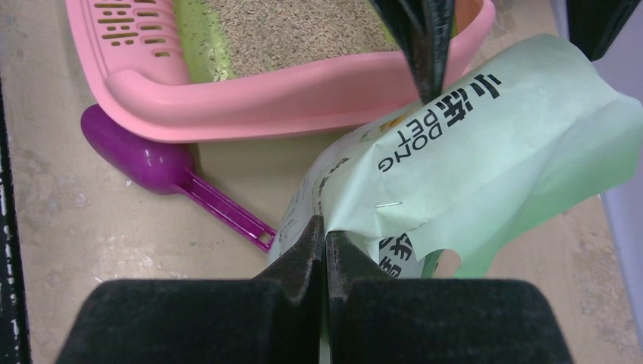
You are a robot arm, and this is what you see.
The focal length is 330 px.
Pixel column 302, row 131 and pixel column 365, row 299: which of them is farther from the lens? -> Pixel column 302, row 131
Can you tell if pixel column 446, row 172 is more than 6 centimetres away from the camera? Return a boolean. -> True
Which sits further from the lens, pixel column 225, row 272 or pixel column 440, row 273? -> Pixel column 225, row 272
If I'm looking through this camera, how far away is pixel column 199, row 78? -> 35.5 centimetres
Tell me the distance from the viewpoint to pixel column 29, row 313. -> 29.7 centimetres
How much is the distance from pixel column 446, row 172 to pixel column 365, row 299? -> 11.8 centimetres
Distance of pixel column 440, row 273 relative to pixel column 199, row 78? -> 32.0 centimetres
